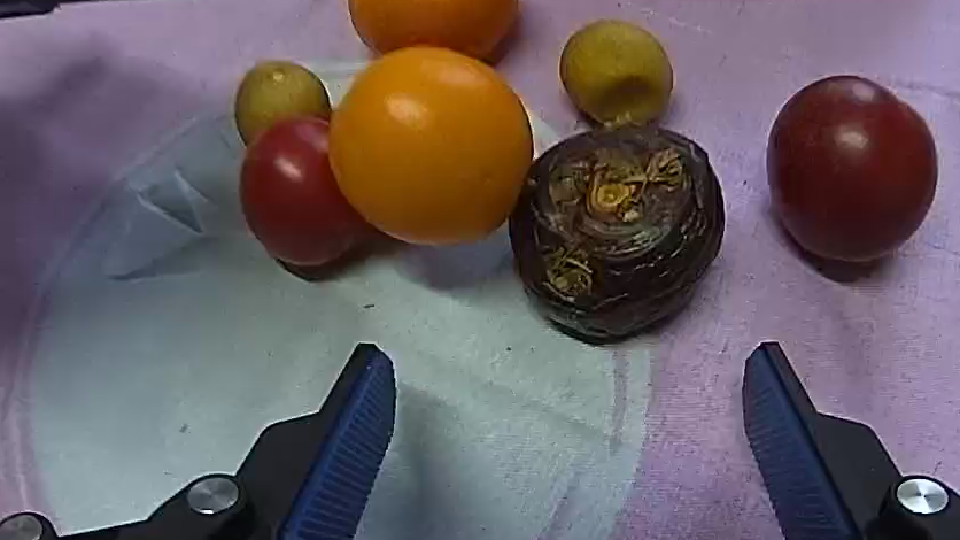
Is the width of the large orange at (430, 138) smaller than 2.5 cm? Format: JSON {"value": false}
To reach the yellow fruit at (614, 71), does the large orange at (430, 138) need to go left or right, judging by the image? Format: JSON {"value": "right"}
